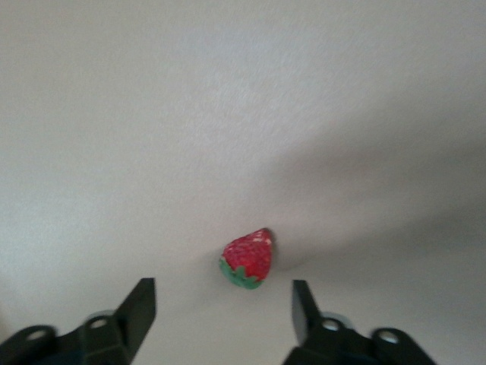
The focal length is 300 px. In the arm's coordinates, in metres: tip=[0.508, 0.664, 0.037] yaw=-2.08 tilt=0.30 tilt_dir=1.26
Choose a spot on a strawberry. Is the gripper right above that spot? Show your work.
Strawberry: at (248, 259)
Where the gripper would land: (236, 274)
Error right in the image ≈ 0.006 m
Error up in the image ≈ 0.009 m
Image right, in the arm's axes = (cos(yaw), sin(yaw)) = (cos(-2.08), sin(-2.08)) = (-0.487, -0.873)
Image up, in the arm's axes = (-sin(yaw), cos(yaw)) = (0.873, -0.487)
Move = error right * image right + error up * image up = 0.006 * (-0.487, -0.873) + 0.009 * (0.873, -0.487) = (0.005, -0.010) m
Target = tip + move = (0.508, 0.664) + (0.005, -0.010) = (0.513, 0.654) m
Length of the move = sqrt(0.005^2 + (-0.010)^2) = 0.011 m
Lined up (within 0.02 m)? 0.011 < 0.02, so yes
